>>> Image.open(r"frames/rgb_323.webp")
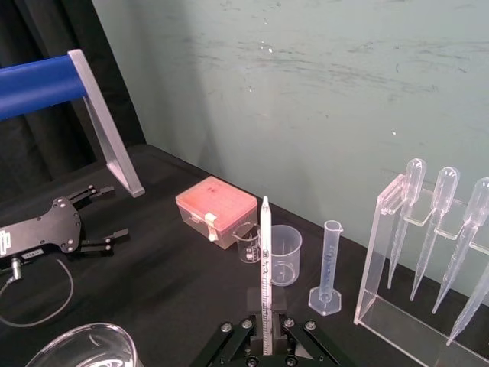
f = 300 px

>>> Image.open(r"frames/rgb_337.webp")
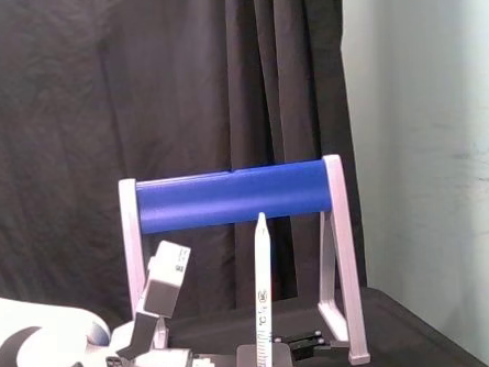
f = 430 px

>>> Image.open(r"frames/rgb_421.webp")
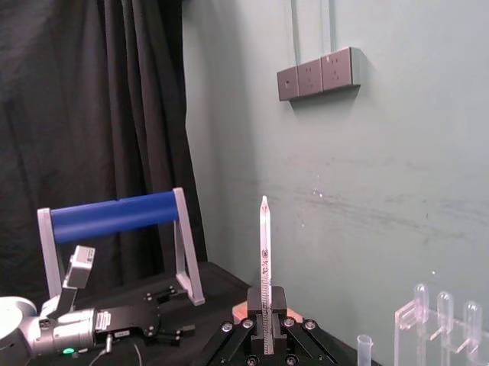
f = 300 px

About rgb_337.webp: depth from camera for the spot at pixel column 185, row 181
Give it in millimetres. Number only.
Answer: 576
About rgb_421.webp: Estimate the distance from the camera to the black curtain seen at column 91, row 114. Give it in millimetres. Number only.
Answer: 1173
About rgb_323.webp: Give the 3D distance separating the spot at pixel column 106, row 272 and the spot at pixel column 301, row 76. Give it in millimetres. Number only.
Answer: 571
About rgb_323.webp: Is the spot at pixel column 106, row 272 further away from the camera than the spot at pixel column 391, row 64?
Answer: No.
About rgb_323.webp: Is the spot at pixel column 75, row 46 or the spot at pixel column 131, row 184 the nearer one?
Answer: spot at pixel column 131, row 184
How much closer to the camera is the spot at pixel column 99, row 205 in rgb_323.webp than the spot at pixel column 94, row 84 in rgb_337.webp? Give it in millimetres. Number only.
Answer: 628
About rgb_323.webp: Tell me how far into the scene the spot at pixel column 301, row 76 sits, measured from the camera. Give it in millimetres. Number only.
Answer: 699
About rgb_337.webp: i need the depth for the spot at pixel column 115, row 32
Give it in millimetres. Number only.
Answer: 1212
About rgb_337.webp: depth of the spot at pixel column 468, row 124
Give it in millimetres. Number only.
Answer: 901
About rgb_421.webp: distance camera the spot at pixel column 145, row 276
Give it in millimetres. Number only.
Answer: 1202
